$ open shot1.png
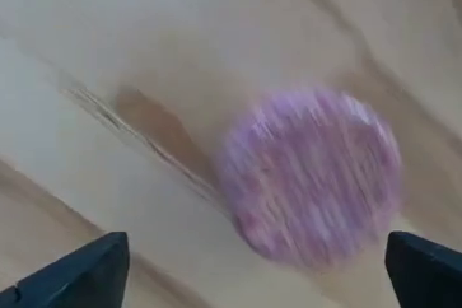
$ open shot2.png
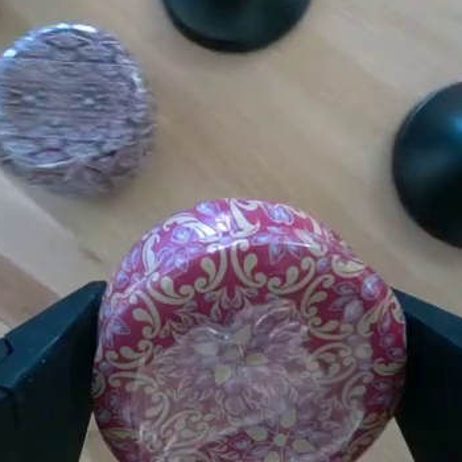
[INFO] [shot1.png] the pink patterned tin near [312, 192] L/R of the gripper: right
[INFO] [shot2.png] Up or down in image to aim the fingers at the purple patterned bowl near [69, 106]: up
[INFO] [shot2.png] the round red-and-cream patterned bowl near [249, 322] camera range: 81 millimeters
